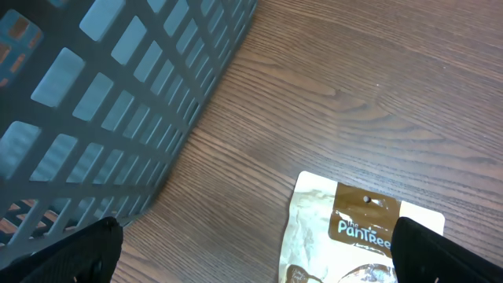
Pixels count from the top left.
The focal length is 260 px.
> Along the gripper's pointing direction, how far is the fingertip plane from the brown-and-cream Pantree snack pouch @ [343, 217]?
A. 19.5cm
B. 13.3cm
B. 13.3cm
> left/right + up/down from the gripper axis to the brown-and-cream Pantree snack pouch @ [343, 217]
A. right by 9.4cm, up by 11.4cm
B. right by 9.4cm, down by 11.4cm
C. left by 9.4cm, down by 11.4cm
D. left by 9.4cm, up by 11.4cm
B. right by 9.4cm, down by 11.4cm
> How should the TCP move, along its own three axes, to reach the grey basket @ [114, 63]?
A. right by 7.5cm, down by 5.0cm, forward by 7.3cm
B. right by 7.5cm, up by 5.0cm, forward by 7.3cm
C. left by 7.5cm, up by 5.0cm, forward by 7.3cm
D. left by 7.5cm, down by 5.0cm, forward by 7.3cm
C. left by 7.5cm, up by 5.0cm, forward by 7.3cm
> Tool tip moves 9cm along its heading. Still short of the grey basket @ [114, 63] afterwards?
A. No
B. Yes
A. No
